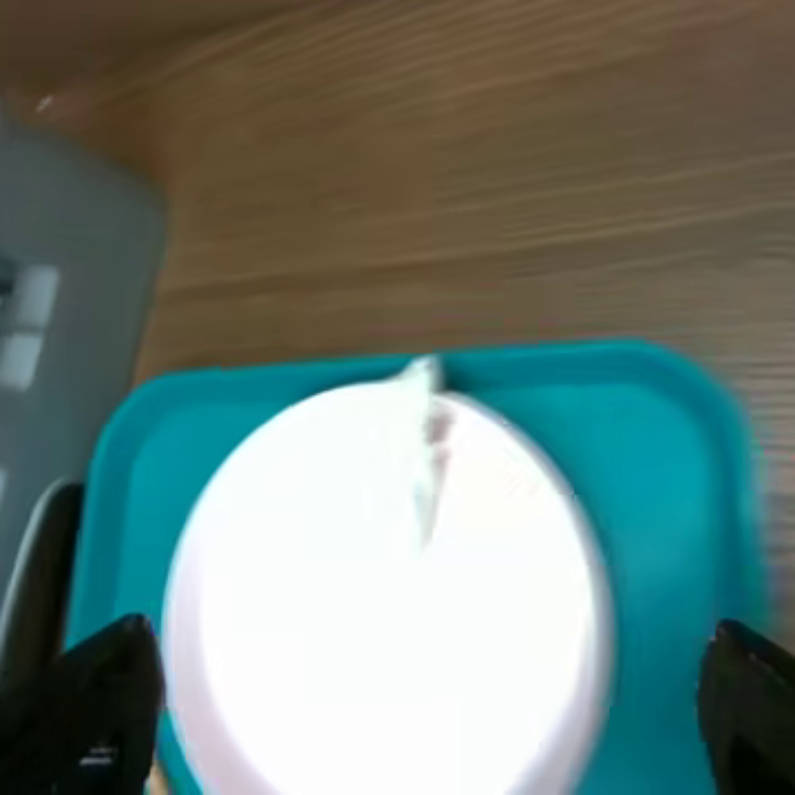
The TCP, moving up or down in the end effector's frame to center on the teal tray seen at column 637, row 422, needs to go 0.052 m down.
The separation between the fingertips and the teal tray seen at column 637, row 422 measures 0.197 m.
